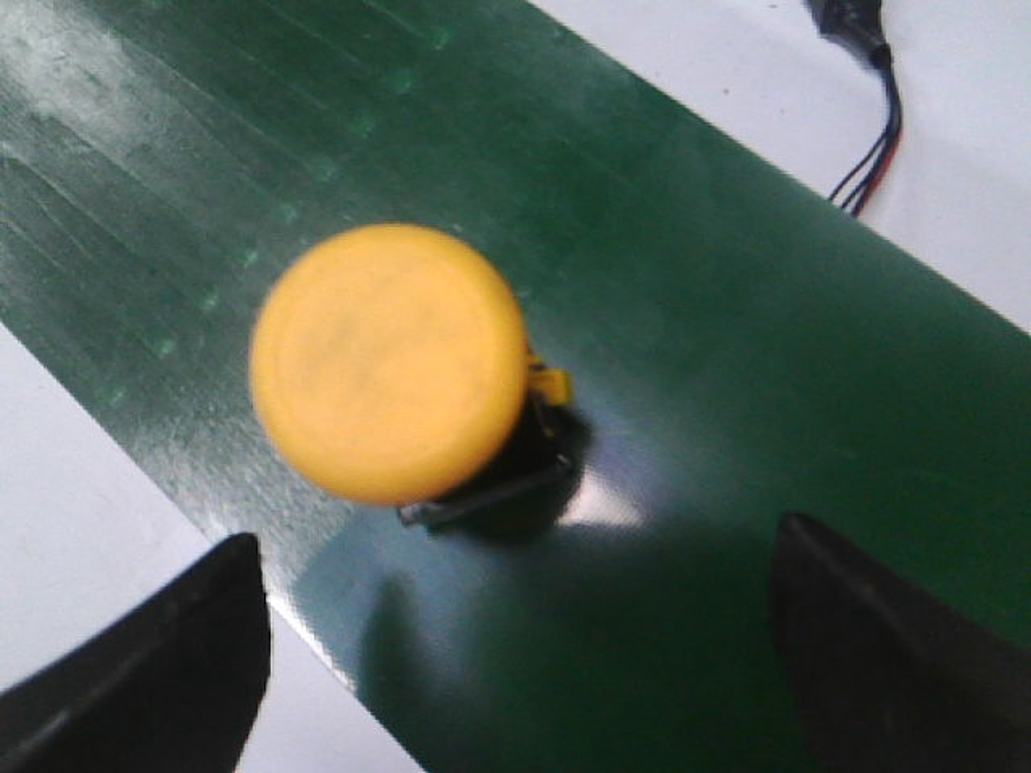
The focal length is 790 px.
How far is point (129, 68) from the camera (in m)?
0.211
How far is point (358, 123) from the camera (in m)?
0.199
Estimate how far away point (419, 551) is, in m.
0.173
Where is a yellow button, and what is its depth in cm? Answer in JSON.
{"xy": [389, 347], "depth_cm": 8.5}
